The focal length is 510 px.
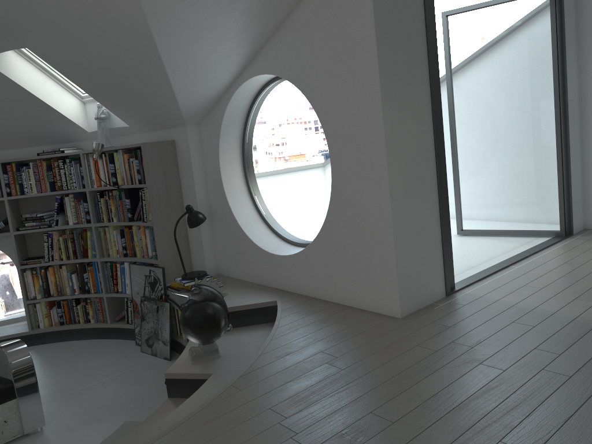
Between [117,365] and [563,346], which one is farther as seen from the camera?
[117,365]

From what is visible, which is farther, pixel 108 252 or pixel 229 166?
pixel 108 252

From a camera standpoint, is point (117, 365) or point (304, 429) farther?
point (117, 365)

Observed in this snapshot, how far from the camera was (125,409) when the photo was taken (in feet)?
13.1

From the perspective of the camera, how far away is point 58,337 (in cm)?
567

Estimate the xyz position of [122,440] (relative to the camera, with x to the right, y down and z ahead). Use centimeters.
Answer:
(-99, 133, 292)

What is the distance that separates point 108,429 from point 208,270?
5.57ft

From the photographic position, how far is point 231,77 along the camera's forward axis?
4245 millimetres

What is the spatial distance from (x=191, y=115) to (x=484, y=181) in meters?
23.4

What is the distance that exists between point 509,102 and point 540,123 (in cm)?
178

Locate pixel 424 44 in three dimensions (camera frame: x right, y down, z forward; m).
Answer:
(0.86, -1.09, 3.44)

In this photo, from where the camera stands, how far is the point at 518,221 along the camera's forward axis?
25.1 metres

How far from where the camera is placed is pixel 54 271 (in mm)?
5612

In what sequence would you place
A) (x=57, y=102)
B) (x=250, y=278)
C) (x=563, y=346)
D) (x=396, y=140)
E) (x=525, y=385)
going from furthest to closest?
(x=57, y=102) > (x=250, y=278) > (x=396, y=140) > (x=563, y=346) > (x=525, y=385)

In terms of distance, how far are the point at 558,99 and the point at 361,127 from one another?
2.57 m

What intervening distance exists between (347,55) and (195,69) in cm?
124

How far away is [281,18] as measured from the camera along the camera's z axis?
3683 millimetres

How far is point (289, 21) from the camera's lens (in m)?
3.69

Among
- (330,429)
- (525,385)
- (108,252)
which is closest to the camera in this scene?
(330,429)

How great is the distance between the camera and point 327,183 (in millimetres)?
23573

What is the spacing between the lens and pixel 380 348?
2929 millimetres

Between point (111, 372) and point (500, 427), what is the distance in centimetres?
372

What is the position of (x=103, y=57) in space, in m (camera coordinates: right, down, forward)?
(-1.47, -1.14, 3.92)
